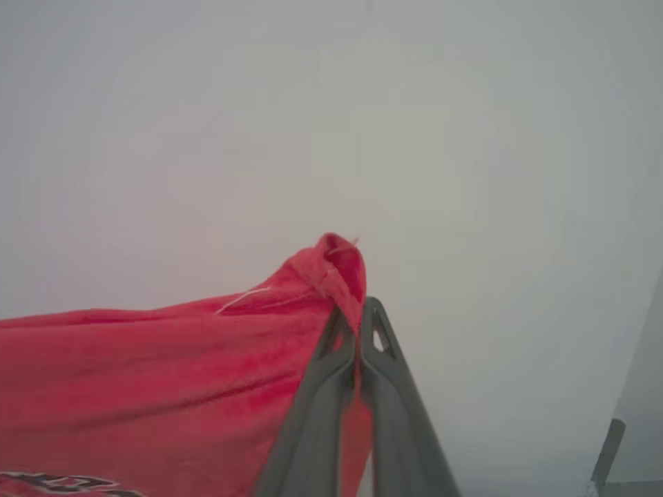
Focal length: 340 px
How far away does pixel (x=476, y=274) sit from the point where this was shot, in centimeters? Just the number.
29.8
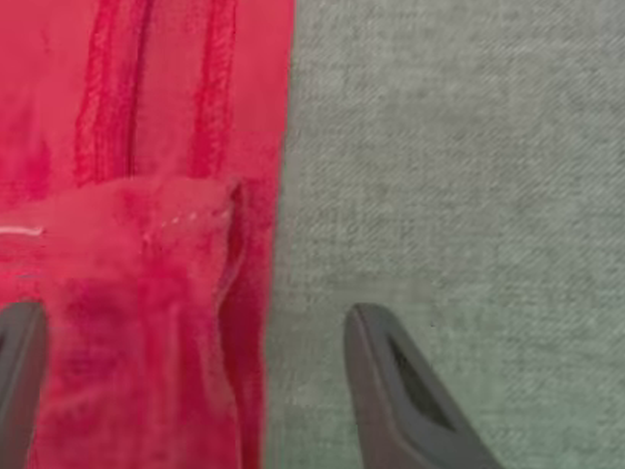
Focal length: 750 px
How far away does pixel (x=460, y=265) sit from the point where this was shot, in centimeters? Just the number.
13.8
